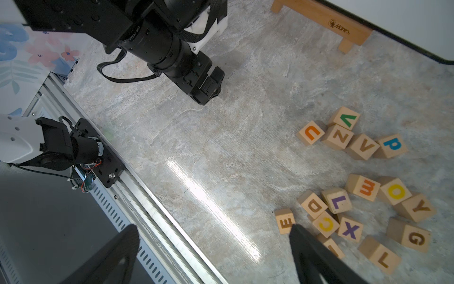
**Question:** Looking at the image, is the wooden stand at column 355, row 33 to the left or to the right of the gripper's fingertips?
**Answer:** right

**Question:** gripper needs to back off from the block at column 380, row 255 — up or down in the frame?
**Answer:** up

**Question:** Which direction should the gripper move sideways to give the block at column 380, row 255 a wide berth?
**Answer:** left

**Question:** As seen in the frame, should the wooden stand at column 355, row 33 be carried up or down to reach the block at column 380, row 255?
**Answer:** down

